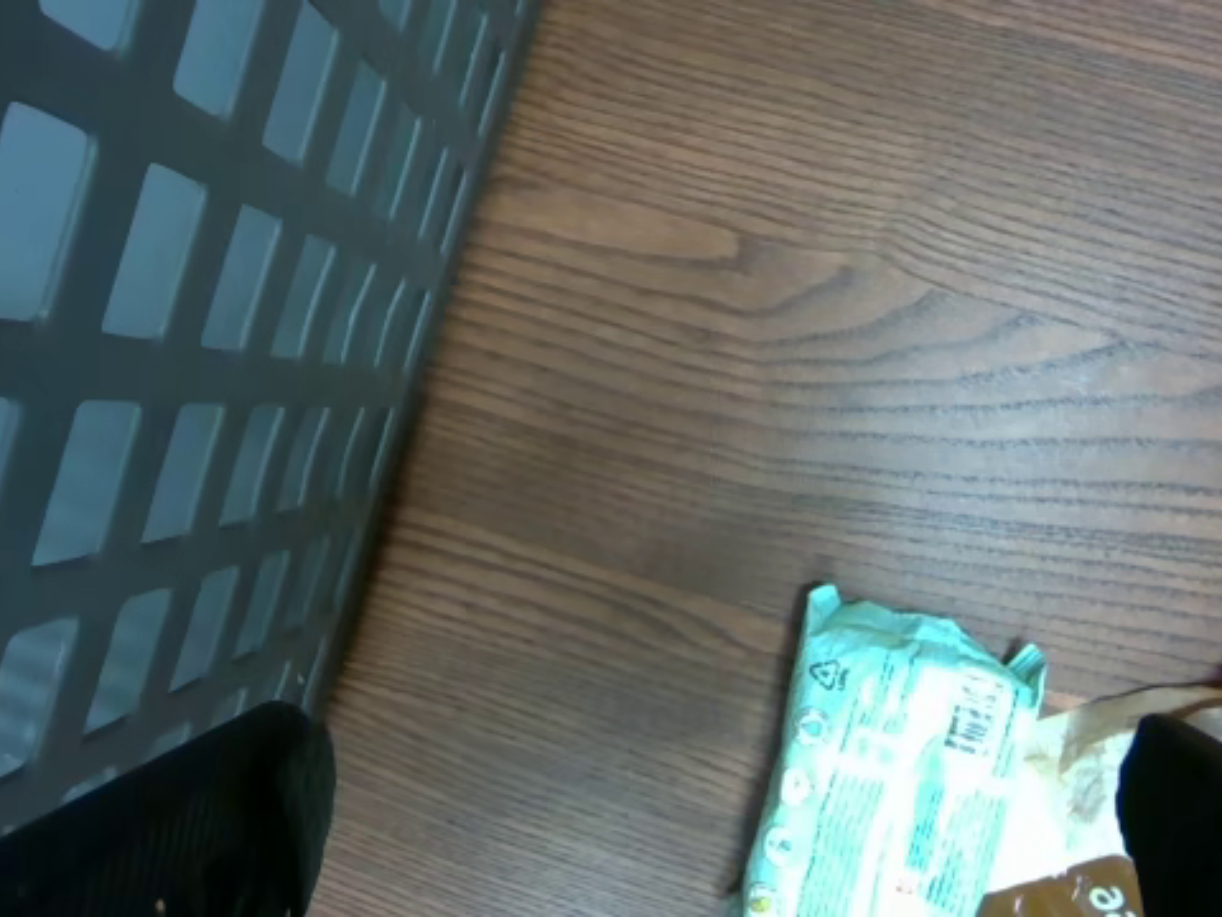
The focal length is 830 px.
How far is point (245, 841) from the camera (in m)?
0.083
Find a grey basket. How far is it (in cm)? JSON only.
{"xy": [192, 166], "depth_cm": 13.0}
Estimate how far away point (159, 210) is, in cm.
12.6
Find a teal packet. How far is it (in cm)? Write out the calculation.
Location: (910, 714)
Edge pixels: (782, 750), (1004, 806)
Span in pixels = √((1004 - 782)² + (806 - 750)²) = 229 px
Real span ≈ 7.1 cm
Distance from the camera = focal length · real span / span in pixels = 830 · 7.1 / 229 = 25.7 cm
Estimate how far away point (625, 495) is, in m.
0.286
